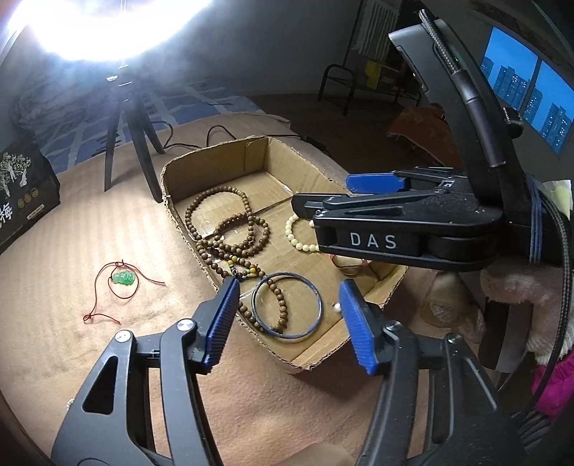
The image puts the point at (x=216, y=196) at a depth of two hundred eighty-six millimetres.
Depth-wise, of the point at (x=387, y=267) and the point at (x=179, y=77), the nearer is the point at (x=387, y=267).
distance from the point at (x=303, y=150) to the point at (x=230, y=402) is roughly four hundred thirty millimetres
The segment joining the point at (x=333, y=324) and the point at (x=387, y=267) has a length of ninety-two millimetres.
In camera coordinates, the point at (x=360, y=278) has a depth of two hundred forty-one millimetres.
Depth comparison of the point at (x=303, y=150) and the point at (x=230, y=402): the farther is the point at (x=303, y=150).
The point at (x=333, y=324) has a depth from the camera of two hundred three millimetres.
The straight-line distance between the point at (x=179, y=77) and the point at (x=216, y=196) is nine hundred seventy-eight millimetres.
